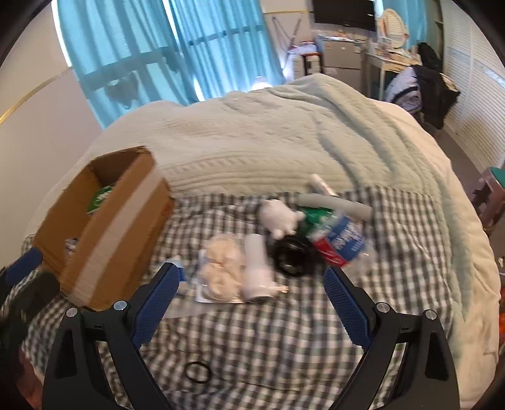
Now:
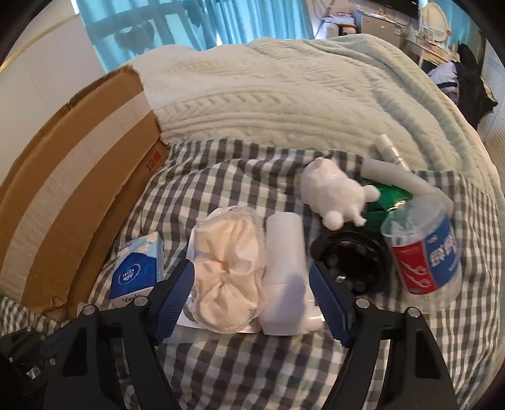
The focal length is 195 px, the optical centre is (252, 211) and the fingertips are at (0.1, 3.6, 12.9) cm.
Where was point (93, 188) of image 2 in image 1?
[135, 231]
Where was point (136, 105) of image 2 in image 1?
[153, 175]
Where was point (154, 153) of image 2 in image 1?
[166, 205]
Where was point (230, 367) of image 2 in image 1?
[230, 323]
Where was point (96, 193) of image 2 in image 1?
[137, 234]
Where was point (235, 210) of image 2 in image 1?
[224, 236]
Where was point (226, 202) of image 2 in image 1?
[218, 232]
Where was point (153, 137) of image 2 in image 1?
[165, 195]
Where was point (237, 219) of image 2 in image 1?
[225, 240]
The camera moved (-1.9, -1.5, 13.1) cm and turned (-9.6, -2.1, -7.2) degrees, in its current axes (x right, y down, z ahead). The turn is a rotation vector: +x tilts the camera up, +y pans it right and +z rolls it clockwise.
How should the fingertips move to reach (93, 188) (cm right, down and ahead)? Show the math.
Same point in image 1: (135, 231)
Lens distortion: too large to triangulate
Depth ≈ 14.1 cm
Right of the camera ≈ -15.3 cm
Down from the camera ≈ -2.2 cm
Offset = (right, down, depth) − fingertips = (-15.3, -2.2, 14.1) − (0.1, 3.6, 12.9) = (-15.4, -5.8, 1.2) cm
Would closing now pinch that exact spot? no
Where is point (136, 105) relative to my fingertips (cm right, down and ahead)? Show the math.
Same point in image 1: (153, 175)
Lens distortion: too large to triangulate
Depth ≈ 16.9 cm
Right of the camera ≈ -13.2 cm
Down from the camera ≈ -12.0 cm
Offset = (right, down, depth) − fingertips = (-13.2, -12.0, 16.9) − (0.1, 3.6, 12.9) = (-13.3, -15.6, 4.0) cm
Would closing now pinch that exact spot? no
